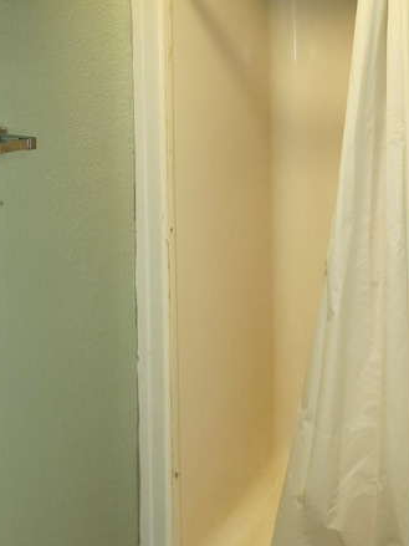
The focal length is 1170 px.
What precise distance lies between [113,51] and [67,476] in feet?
2.62

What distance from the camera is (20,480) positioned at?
1905 mm

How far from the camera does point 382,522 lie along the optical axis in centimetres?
238

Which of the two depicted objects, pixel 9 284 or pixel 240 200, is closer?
pixel 9 284

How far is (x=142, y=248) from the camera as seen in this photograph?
2375 mm

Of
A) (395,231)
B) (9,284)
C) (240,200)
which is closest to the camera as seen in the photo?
(9,284)

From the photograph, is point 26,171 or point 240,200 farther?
point 240,200

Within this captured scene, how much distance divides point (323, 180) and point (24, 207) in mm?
1444

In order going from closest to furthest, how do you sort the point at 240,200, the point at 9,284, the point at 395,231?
1. the point at 9,284
2. the point at 395,231
3. the point at 240,200

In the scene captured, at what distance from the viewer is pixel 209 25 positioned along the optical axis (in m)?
2.66

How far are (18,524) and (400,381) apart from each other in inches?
32.2

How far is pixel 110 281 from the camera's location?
7.42ft

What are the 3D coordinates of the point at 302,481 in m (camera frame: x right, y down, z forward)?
(0.20, 0.43, 2.42)

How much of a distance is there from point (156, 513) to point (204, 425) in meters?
0.31

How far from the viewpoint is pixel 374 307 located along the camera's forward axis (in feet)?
7.70

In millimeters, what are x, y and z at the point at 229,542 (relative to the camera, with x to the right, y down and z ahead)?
(58, 639, 2754)

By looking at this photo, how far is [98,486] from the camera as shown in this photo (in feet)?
7.30

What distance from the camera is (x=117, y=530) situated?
2326 mm

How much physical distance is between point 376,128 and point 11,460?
3.16 ft

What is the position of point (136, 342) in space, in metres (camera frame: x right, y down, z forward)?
(-0.14, 0.14, 2.39)

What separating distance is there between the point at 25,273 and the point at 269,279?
1.40 metres

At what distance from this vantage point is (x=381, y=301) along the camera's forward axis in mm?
2338
